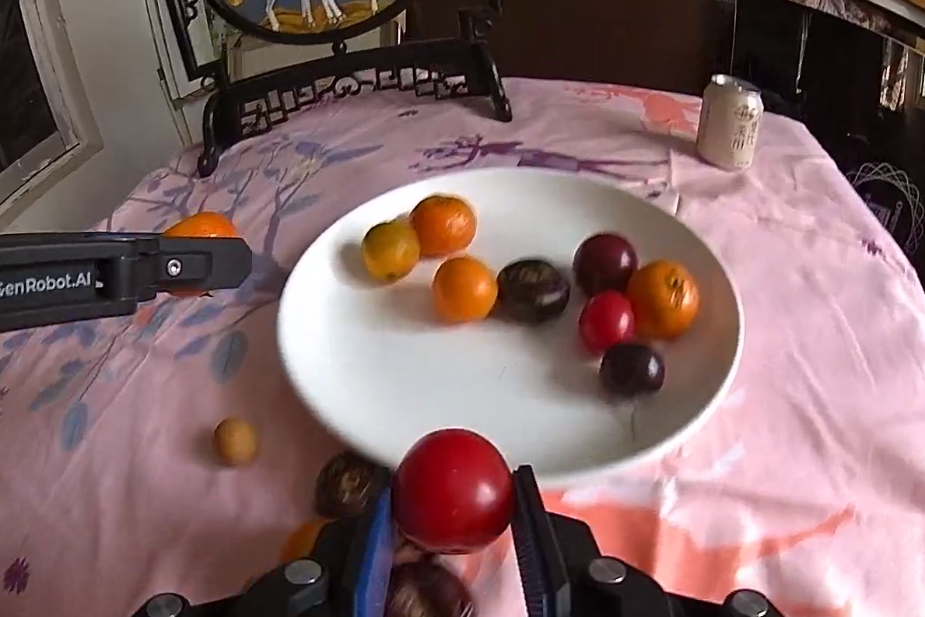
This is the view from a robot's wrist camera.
Planning a pinch grasp on the red tomato at pixel column 453, row 492: how wide is it?
[a] 6.5 centimetres
[b] 1.4 centimetres
[c] 0.6 centimetres
[d] 3.0 centimetres
[d]
depth of the red tomato at pixel column 453, row 492
[a] 10.8 centimetres
[b] 5.0 centimetres
[a]
How far from the pink cloth at pixel column 837, row 485 is the drink can at pixel column 729, row 124?
[a] 24.0 centimetres
[b] 16.1 centimetres
[c] 35.7 centimetres
[c]
